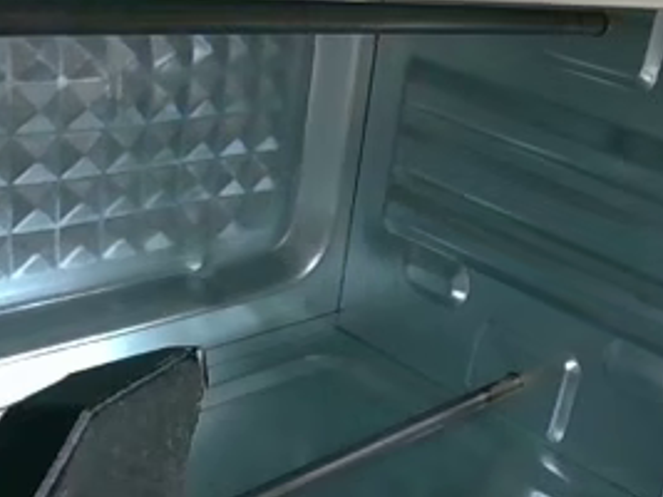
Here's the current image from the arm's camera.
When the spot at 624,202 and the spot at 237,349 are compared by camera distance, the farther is the spot at 237,349.
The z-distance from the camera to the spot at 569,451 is 34.1 centimeters.
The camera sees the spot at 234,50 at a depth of 32.6 centimeters.
